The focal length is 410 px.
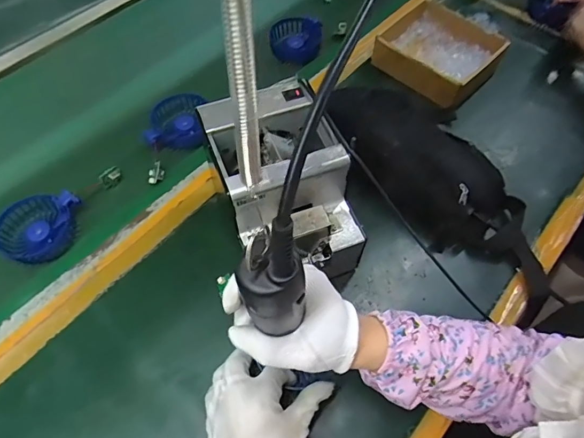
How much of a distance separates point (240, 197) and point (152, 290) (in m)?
0.18

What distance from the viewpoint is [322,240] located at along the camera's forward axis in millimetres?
415

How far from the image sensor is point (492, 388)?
356 millimetres

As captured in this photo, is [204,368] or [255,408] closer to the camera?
[255,408]

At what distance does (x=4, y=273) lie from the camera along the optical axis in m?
0.53

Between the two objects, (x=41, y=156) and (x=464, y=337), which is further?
(x=41, y=156)

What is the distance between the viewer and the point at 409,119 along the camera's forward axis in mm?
518

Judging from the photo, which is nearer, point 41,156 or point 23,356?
point 23,356

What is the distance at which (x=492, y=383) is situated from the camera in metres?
0.35

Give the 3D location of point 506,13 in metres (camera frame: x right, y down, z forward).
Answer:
(0.322, -0.308, 0.635)

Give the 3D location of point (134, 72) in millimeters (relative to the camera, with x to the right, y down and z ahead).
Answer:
(-250, -231, 672)

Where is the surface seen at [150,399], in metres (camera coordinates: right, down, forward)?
(-0.147, 0.187, 0.423)

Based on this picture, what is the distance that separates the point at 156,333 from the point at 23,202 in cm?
24.3

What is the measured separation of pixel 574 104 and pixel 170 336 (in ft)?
1.90

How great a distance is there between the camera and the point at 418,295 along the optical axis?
1.557ft

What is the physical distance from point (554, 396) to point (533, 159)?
0.34 meters

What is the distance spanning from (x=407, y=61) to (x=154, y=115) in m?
0.36

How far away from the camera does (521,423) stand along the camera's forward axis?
0.34 m

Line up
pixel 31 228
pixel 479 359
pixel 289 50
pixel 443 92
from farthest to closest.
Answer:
pixel 289 50 → pixel 443 92 → pixel 31 228 → pixel 479 359

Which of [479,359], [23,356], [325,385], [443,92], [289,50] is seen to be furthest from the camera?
[289,50]

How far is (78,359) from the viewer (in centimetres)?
44.5

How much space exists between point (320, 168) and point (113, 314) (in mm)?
286

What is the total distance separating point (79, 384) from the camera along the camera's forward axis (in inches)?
17.03
